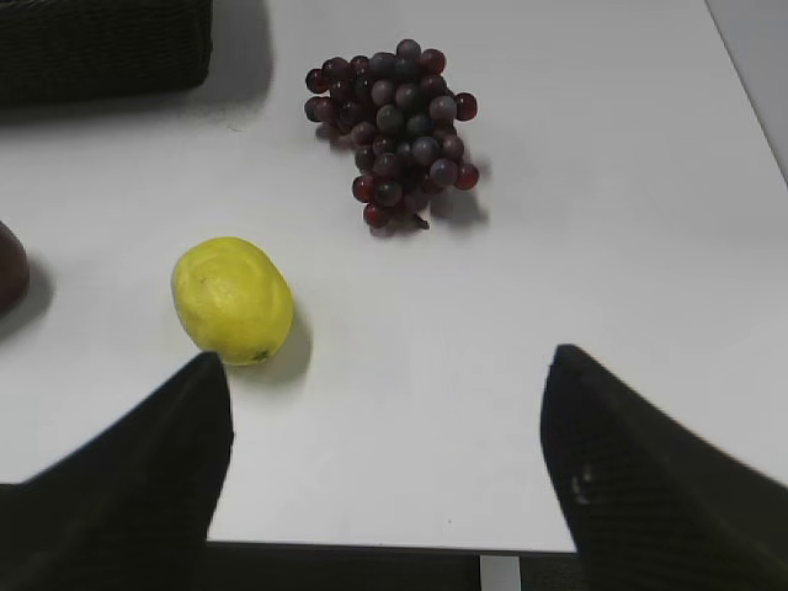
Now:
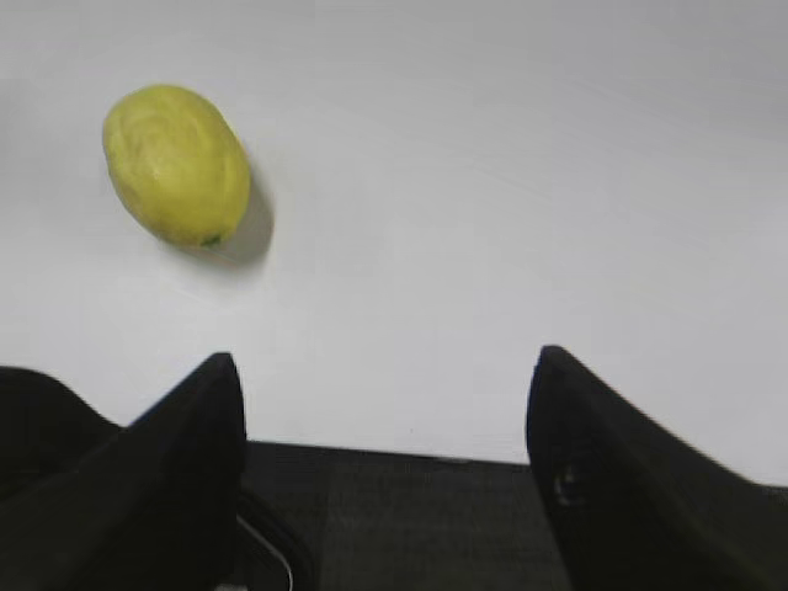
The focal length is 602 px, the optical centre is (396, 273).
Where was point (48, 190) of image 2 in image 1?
[119, 333]
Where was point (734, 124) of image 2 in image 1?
[704, 239]
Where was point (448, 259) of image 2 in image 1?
[469, 366]
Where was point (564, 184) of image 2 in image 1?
[564, 297]
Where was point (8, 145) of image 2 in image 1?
[87, 300]
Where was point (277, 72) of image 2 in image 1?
[311, 228]
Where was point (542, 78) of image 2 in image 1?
[532, 216]
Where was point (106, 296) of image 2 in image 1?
hidden
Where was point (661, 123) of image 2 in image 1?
[640, 243]
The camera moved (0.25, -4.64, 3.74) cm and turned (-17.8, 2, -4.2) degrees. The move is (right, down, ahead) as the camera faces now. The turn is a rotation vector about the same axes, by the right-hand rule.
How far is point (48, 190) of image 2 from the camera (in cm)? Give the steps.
In image 1: (119, 333)
Lens distortion: small
Without the rotation = (119, 333) rotated by (17.8, -2, 4.2) degrees = (89, 121)
Disparity in y = 121 - 190 = -69 px
Pixels from centre = 121 - 273 = -152 px
Depth = (focal length × move down - pixels from centre × move ahead) / disparity = (602 × (-4.64) - (-152) × 3.74) / (-69) = (-2793.28 - (-568.48)) / (-69) = -2224.8 / (-69) = 32.2 cm
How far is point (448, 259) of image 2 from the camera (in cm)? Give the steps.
In image 1: (469, 366)
Lens distortion: small
Without the rotation = (469, 366) rotated by (17.8, -2, 4.2) degrees = (447, 182)
Disparity in y = 182 - 259 = -77 px
Pixels from centre = 182 - 273 = -91 px
Depth = (focal length × move down - pixels from centre × move ahead) / disparity = (602 × (-4.64) - (-91) × 3.74) / (-77) = (-2793.28 - (-340.34)) / (-77) = -2452.94 / (-77) = 31.9 cm
